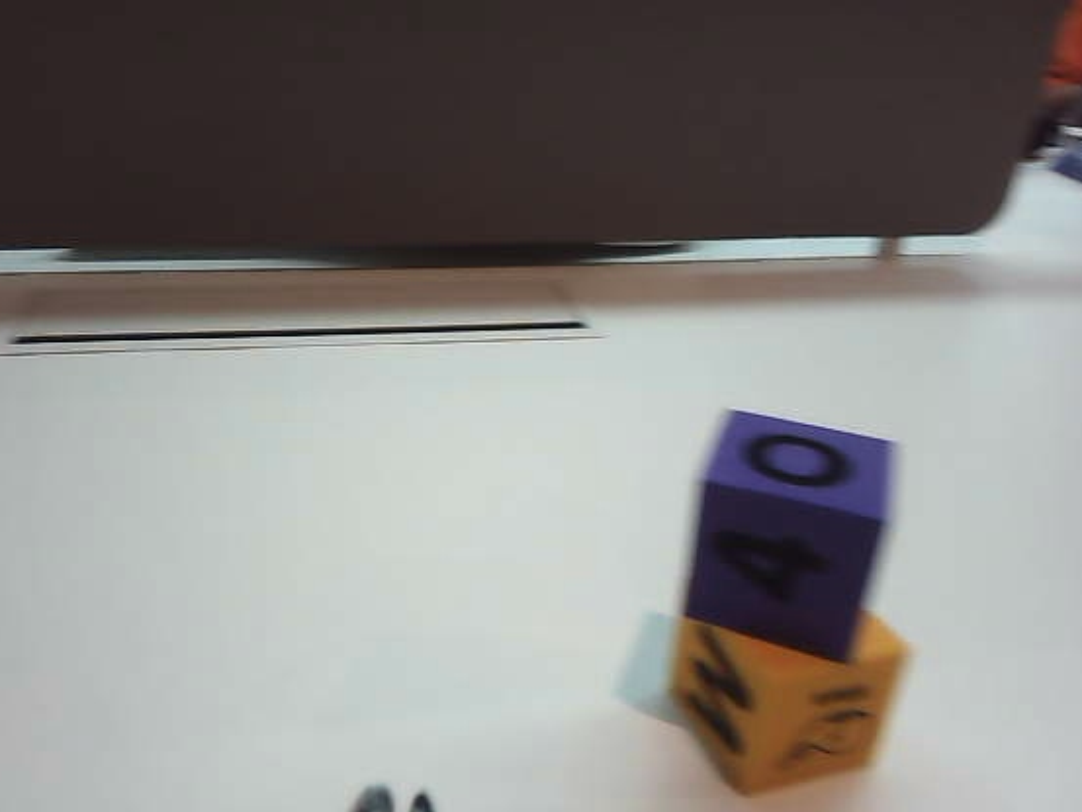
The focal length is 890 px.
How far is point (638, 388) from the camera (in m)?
0.546
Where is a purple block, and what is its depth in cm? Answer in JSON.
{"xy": [793, 513], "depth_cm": 24.9}
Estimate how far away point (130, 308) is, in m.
0.632
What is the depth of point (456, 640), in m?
0.342
